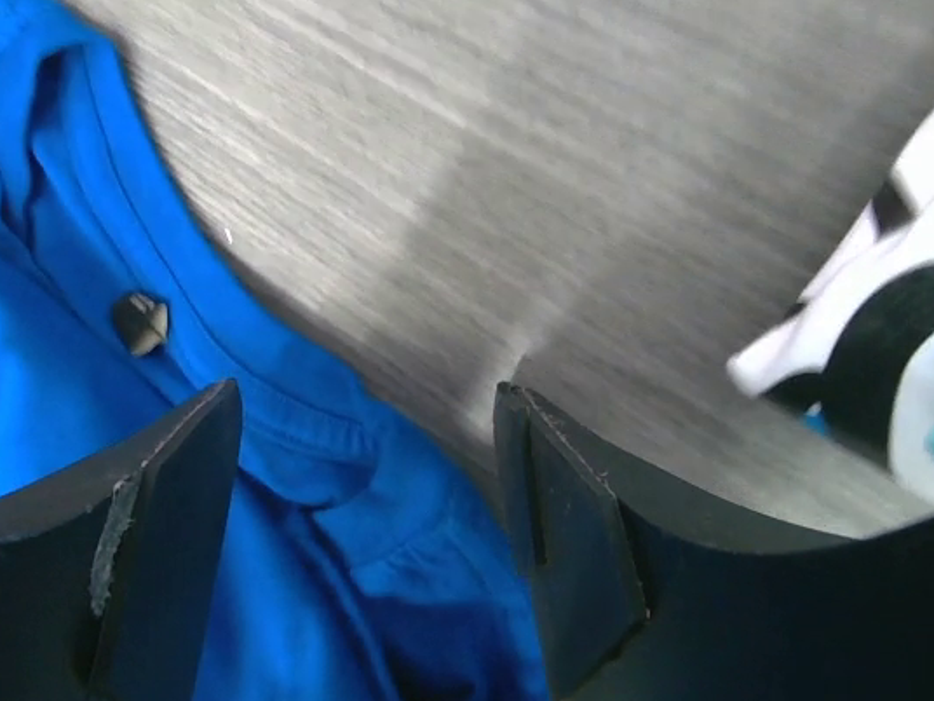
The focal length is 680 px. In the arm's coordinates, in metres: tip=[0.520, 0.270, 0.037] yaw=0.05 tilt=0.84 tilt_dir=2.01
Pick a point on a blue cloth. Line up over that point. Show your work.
Blue cloth: pixel (0, 196)
Where the gripper would land: (391, 387)
Error right in the image ≈ -0.119 m
Error up in the image ≈ 0.046 m
Image right, in the arm's axes = (cos(yaw), sin(yaw)) = (cos(0.05), sin(0.05)) = (0.999, 0.050)
Image up, in the arm's axes = (-sin(yaw), cos(yaw)) = (-0.050, 0.999)
Move = error right × image right + error up × image up = -0.119 × (0.999, 0.050) + 0.046 × (-0.050, 0.999) = (-0.121, 0.040) m
New position = tip + move = (0.520, 0.270) + (-0.121, 0.040) = (0.399, 0.310) m
Distance to move = √((-0.121)² + 0.040²) = 0.127 m
Lined up already (within 0.02 m)? 0.127 ≥ 0.02, so no
